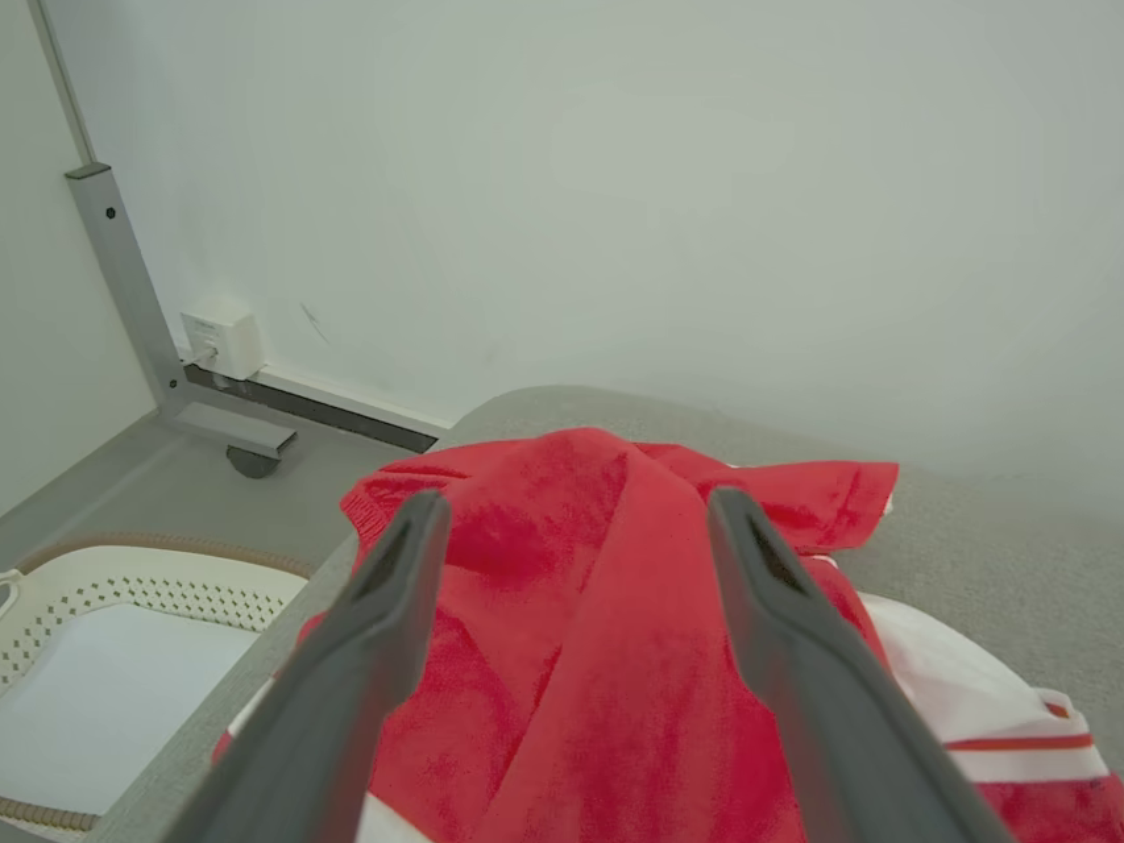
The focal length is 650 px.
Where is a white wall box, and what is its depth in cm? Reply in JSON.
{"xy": [224, 336], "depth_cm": 86.6}
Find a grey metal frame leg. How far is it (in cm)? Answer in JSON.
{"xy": [127, 297], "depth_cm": 73.7}
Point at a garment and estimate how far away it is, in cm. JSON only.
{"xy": [617, 639], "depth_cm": 16.8}
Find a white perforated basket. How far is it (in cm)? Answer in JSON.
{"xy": [75, 665], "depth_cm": 56.9}
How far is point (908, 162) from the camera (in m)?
0.507
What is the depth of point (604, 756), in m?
0.163
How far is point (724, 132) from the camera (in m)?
0.542
